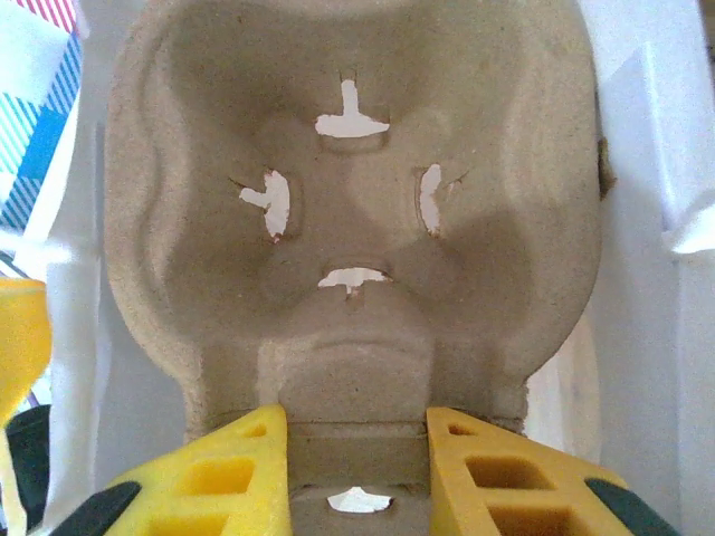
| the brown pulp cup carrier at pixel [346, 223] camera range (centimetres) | 13.3 |
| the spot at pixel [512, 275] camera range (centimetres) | 9.8 |
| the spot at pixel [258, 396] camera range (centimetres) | 9.4 |
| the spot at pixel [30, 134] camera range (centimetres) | 50.2 |
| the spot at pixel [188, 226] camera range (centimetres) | 9.9 |
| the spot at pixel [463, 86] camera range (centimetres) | 11.2 |
